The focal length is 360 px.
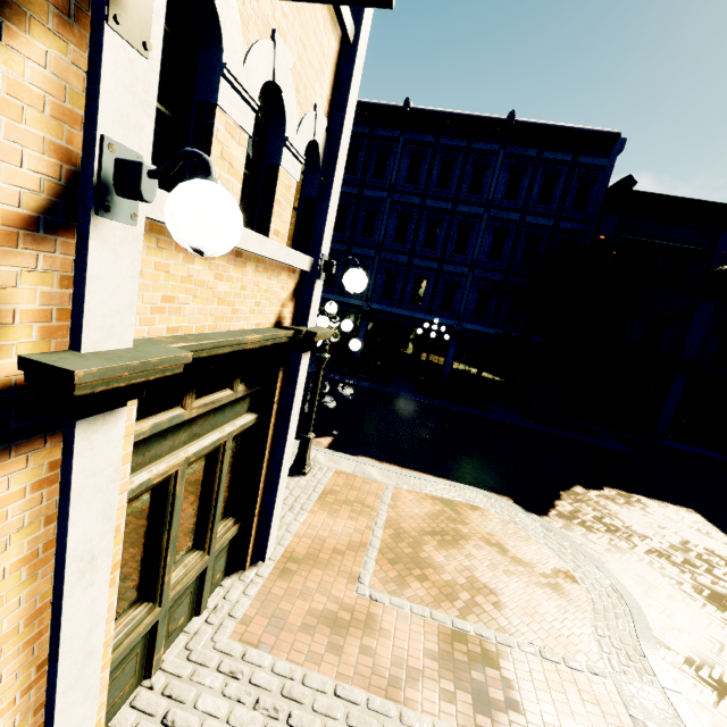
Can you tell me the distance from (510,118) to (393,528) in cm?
1886

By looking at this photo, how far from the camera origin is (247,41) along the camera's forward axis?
8.12ft

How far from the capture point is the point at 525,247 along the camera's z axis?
721 inches

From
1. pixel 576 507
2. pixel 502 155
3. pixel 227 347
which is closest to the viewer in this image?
pixel 227 347

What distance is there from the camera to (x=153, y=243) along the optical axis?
6.91 feet

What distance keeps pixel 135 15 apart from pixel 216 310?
1.71 meters

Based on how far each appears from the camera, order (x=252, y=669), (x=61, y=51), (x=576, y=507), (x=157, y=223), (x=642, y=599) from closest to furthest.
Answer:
1. (x=61, y=51)
2. (x=157, y=223)
3. (x=252, y=669)
4. (x=642, y=599)
5. (x=576, y=507)

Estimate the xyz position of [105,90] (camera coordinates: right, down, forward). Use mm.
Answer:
(-1052, -1112, 1479)

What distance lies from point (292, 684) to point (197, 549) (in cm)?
166

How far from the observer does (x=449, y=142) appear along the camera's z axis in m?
18.2

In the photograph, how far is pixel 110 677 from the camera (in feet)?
9.68

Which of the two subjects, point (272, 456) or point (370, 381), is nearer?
point (272, 456)

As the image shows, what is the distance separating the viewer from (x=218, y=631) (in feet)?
13.3

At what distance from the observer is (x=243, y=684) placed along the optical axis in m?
3.57

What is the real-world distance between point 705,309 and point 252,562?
21335 mm

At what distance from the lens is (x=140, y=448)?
2.69 meters

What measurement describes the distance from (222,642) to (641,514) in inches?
422

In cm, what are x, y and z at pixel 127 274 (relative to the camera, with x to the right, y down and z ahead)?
(-116, -44, 179)

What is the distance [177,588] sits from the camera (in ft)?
11.7

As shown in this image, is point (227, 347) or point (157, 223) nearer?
point (157, 223)

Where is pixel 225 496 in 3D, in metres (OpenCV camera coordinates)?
(-1.69, 1.63, 4.44)

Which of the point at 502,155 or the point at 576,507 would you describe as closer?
the point at 576,507

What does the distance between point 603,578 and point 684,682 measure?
1.78m
